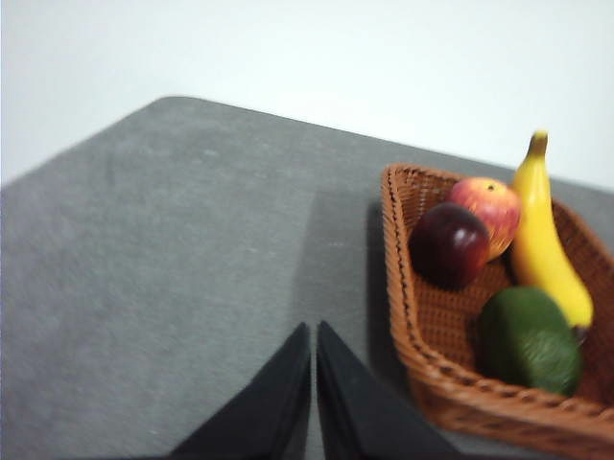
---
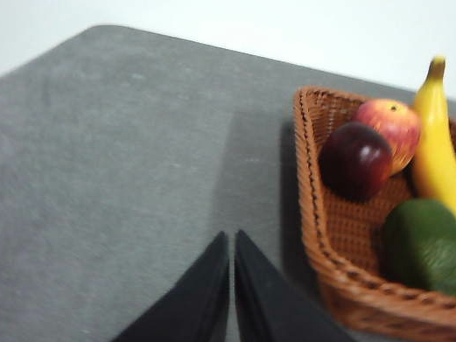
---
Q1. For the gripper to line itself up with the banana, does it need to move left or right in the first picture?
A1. Right.

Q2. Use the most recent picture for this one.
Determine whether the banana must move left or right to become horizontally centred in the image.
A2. Left.

